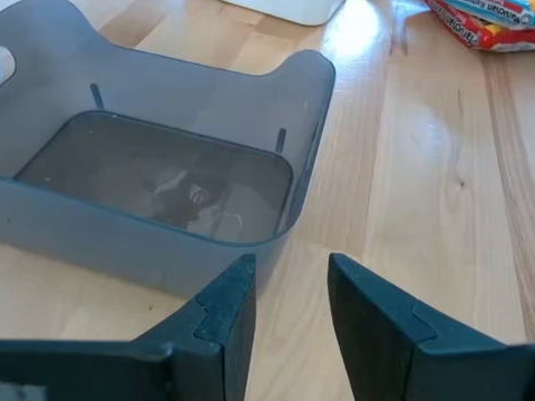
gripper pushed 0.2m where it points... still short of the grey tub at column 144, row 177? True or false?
false
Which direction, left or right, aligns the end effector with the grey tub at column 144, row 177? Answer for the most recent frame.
left
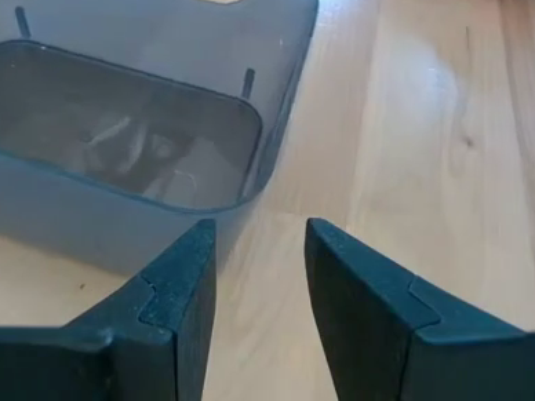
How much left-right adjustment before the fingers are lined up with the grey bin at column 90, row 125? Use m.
0.081m to the left
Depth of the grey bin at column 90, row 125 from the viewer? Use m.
0.245m
